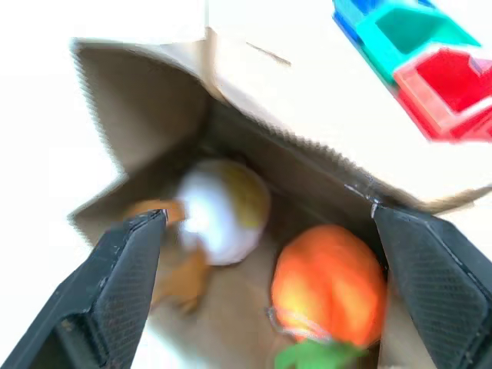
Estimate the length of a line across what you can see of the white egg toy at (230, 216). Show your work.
Actual size ≈ 5.7 cm
Opposite edges: (177, 192), (262, 231)
Size in pixels = sqrt((262 - 177)^2 + (231 - 192)^2) = 94 px
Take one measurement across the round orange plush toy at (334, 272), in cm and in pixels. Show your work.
Actual size ≈ 5.4 cm
Opposite edges: (321, 328), (345, 230)
Size in pixels = sqrt((345 - 321)^2 + (328 - 230)^2) = 101 px
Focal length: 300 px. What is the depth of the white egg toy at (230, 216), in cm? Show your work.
Depth = focal length * actual size / size in pixels = 300 * 5.7 / 94 = 18.2 cm
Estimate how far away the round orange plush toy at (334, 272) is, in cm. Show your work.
Depth = focal length * actual size / size in pixels = 300 * 5.4 / 101 = 16.0 cm
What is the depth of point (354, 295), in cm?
14.8
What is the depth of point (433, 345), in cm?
6.8
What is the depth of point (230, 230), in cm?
17.7
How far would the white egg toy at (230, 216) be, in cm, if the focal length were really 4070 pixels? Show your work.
Depth = focal length * actual size / size in pixels = 4070 * 5.7 / 94 = 246.8 cm
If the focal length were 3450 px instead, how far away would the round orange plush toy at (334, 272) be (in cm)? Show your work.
Depth = focal length * actual size / size in pixels = 3450 * 5.4 / 101 = 184.5 cm
